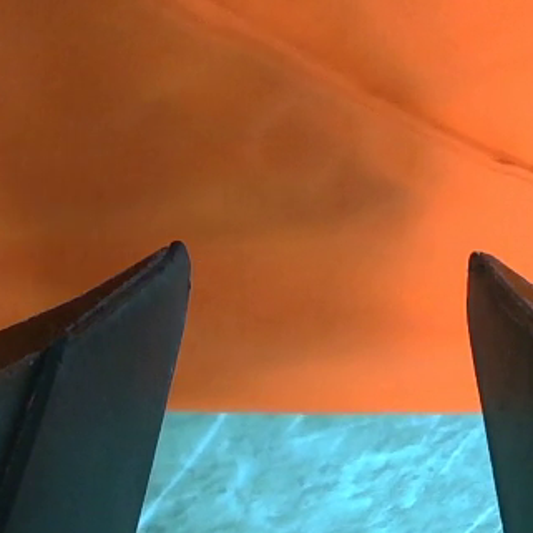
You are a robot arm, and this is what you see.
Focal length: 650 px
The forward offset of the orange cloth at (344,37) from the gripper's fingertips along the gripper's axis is 52 millimetres.
